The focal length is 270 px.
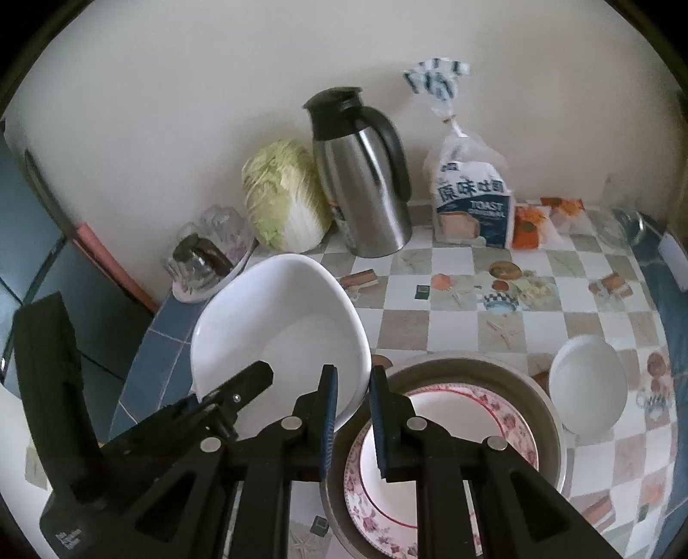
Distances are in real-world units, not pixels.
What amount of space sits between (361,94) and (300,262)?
1.278 ft

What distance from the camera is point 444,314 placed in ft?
1.12

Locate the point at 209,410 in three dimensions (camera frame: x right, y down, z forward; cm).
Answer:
(-6.5, 5.0, 10.4)

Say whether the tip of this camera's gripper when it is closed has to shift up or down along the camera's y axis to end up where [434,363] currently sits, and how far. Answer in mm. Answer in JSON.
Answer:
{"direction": "down", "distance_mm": 23}

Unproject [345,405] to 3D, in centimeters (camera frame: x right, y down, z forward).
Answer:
(-0.1, 4.9, 12.1)

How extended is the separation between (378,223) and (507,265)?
0.21 metres

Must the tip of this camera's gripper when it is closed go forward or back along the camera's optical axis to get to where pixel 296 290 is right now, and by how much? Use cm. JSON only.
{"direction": "forward", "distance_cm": 3.5}

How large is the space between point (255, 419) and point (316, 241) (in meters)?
0.37

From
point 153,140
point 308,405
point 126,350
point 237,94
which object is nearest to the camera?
point 308,405

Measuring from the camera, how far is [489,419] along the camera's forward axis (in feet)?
0.69

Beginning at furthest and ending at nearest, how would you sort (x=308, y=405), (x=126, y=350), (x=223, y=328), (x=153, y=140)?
(x=126, y=350)
(x=153, y=140)
(x=223, y=328)
(x=308, y=405)

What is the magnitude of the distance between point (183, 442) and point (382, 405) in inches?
3.29

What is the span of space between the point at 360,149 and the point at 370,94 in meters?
0.15

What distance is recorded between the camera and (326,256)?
0.48 m

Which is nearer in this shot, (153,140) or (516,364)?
(516,364)

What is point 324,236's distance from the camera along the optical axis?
0.52 m

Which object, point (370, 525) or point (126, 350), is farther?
point (126, 350)

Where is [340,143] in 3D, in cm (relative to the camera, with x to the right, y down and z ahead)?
(-1.1, -21.4, 30.7)

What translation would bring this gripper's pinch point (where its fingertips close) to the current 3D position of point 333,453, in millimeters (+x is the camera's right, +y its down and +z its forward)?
(-16, 108, 95)

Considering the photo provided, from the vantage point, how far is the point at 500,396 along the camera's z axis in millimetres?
214

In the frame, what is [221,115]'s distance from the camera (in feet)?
1.34

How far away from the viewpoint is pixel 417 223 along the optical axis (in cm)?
46.4

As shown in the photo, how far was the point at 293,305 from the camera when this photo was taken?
0.17 m

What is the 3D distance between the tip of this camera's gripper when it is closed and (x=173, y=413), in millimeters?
125

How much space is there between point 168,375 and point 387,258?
48.8 cm

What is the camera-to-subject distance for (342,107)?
26.7cm

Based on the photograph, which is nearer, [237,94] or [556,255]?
[556,255]
